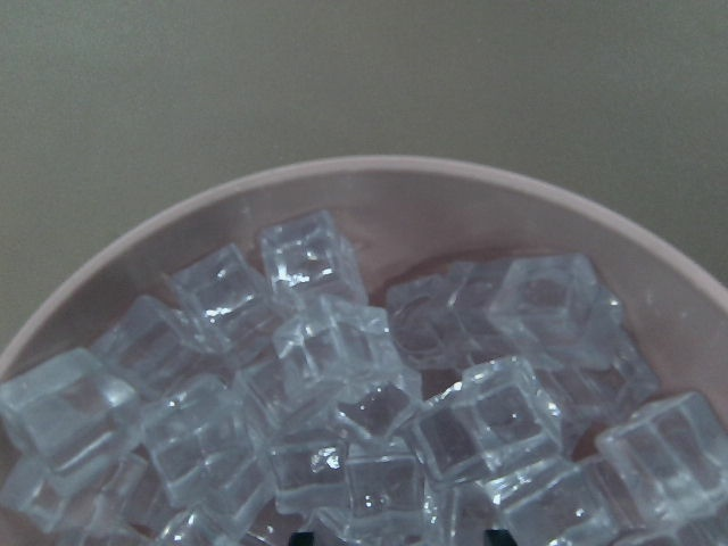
How far from the point at x=631, y=122 is the point at x=165, y=513?
A. 30.5 centimeters
B. 21.7 centimeters
B.
What is the depth value of the point at x=165, y=513?
A. 23.2 centimeters
B. 14.0 centimeters
C. 38.5 centimeters
B.
Give the depth of the point at x=320, y=411 relative to the camera.
A. 41.3 centimeters
B. 24.7 centimeters
C. 14.7 centimeters
C.
